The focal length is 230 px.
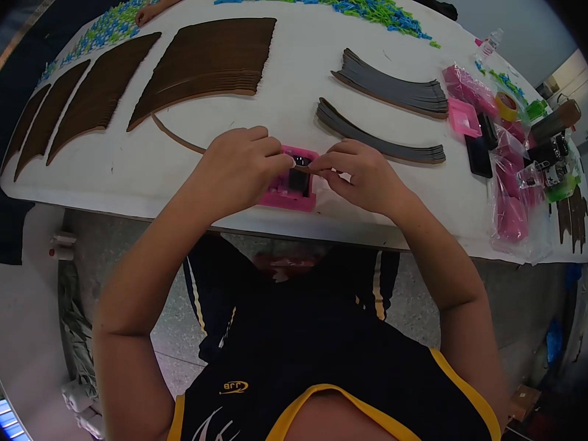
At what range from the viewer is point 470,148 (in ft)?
1.332

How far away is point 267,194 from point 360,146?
0.154m

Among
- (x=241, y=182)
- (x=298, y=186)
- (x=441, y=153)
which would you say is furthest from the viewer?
(x=441, y=153)

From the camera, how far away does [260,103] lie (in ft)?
1.328

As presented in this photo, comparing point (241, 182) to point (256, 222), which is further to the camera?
point (256, 222)

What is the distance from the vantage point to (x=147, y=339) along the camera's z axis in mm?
231

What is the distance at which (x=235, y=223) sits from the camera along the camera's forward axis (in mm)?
424

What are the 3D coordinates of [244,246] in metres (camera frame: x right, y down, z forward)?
(-0.236, 0.125, 1.055)

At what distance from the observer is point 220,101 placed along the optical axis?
0.392m

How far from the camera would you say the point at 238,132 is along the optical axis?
9.78 inches

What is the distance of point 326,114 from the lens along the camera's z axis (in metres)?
0.400

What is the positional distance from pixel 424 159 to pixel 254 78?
38.9cm

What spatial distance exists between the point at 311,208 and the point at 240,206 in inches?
5.41

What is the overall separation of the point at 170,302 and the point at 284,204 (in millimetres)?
1006

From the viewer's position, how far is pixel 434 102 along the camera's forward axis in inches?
16.65

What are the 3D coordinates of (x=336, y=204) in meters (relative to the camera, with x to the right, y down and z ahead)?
(0.074, -0.028, 0.386)

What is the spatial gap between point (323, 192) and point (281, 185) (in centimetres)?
8.3

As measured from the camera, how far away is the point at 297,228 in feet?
1.420

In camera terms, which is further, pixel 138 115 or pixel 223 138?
pixel 138 115

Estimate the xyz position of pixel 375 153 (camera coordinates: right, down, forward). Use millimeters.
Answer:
(112, -92, 287)

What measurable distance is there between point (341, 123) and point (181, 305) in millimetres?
1080

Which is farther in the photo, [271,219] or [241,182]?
[271,219]

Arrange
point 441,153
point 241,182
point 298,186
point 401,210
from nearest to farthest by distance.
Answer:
point 241,182 → point 401,210 → point 298,186 → point 441,153
